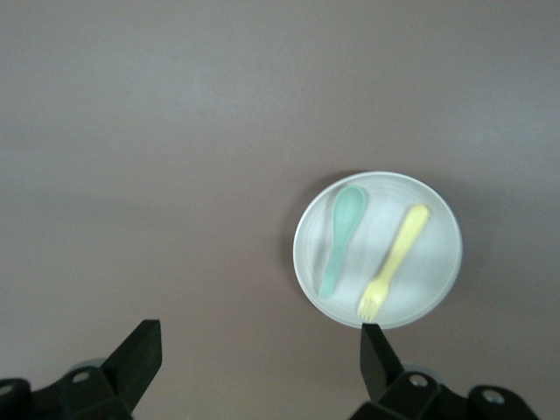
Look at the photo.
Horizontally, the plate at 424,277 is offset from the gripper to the right.
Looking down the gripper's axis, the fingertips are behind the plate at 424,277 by 26.4 centimeters.
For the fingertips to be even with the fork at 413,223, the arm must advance 25.0 centimeters.
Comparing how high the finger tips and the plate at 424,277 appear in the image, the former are lower.
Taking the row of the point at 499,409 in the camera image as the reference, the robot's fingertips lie above it.
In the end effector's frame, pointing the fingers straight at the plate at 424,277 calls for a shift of 19.1 centimeters to the right and 4.3 centimeters down.
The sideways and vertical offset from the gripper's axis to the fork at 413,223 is 16.8 centimeters to the right and 2.9 centimeters up.
